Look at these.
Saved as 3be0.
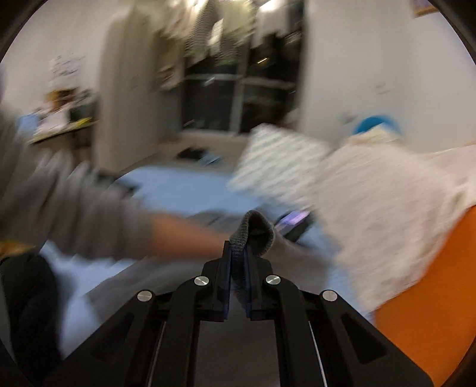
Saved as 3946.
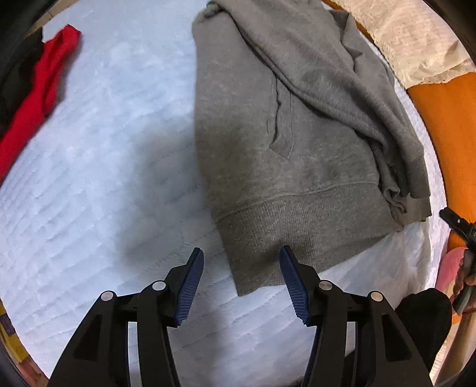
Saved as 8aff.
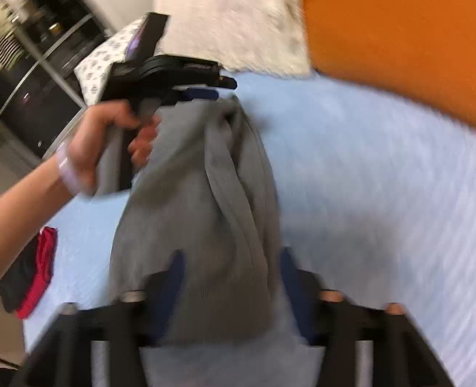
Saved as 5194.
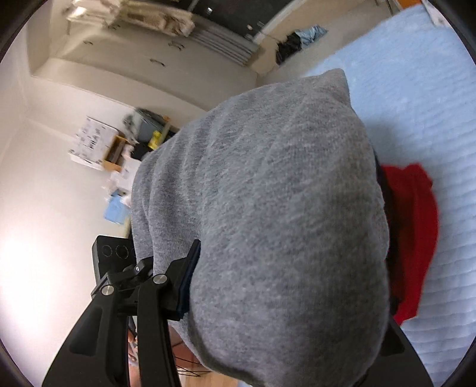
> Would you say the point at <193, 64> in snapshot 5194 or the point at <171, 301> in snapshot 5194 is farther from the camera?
The point at <193, 64> in snapshot 5194.
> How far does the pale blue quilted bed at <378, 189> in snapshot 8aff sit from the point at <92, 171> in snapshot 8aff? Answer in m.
0.358m.
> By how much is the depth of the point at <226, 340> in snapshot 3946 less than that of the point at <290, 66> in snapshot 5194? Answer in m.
1.522m.
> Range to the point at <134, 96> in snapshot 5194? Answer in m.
1.052m.
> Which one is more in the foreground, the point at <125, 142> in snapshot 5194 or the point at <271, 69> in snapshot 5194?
The point at <125, 142> in snapshot 5194.
